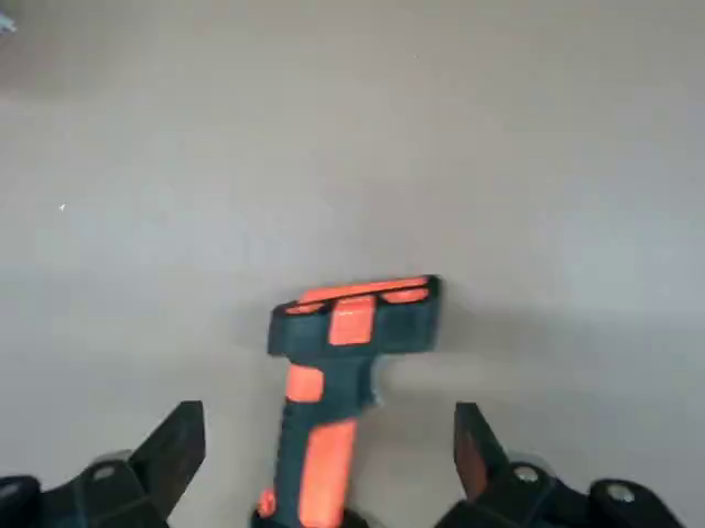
Need to know the nearer one: the spot at pixel x=593, y=176 or the spot at pixel x=94, y=471. Format: JSON
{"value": "spot at pixel x=94, y=471"}
In the actual world, the spot at pixel x=416, y=443 is how far from the spot at pixel x=654, y=235 in centimetres? Format: JSON
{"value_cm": 22.1}
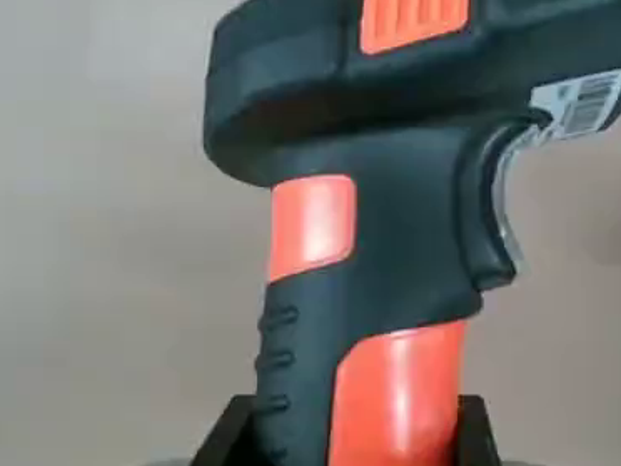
Need to know the nearer one: the spot at pixel x=406, y=172 or the spot at pixel x=25, y=42. Format: JSON
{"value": "spot at pixel x=406, y=172"}
In the actual world, the spot at pixel x=391, y=101 is how far from the spot at pixel x=25, y=42 in centimetres? Format: JSON
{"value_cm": 47.3}
